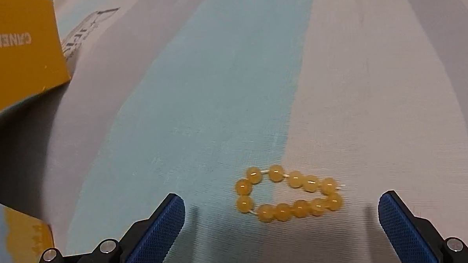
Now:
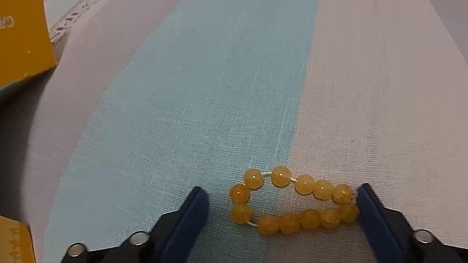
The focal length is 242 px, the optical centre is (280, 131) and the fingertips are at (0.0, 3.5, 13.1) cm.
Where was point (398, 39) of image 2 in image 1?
[382, 52]
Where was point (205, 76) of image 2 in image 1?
[209, 91]
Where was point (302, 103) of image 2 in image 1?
[294, 112]
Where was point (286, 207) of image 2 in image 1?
[281, 198]
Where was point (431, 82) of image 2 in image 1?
[411, 89]
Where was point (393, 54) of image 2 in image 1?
[377, 66]
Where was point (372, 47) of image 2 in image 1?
[357, 60]
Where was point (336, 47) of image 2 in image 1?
[325, 62]
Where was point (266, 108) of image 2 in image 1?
[263, 117]
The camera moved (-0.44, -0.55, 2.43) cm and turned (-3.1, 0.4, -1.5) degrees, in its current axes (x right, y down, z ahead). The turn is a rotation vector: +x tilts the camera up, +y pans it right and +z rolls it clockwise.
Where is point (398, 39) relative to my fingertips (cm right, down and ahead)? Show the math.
In image 1: (382, 52)
Lens distortion: too large to triangulate
Depth ≈ 18.0 cm
Right of the camera ≈ 10.2 cm
Down from the camera ≈ -7.9 cm
Offset = (right, down, depth) - fingertips = (10.2, -7.9, 18.0) - (0.0, 3.5, 13.1) = (10.2, -11.4, 4.9) cm
Between the fingers? no
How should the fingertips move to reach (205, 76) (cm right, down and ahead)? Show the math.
In image 1: (209, 91)
Lens distortion: small
With the camera's turn undone = (209, 91) rotated by (3.1, -0.4, 1.5) degrees = (208, 75)
Shift in x = 208 - 205 = 3 px, too small to triangulate
Depth ≈ 15.7 cm
Right of the camera ≈ -5.1 cm
Down from the camera ≈ -3.7 cm
Offset = (right, down, depth) - fingertips = (-5.1, -3.7, 15.7) - (0.0, 3.5, 13.1) = (-5.1, -7.2, 2.6) cm
Between the fingers? no
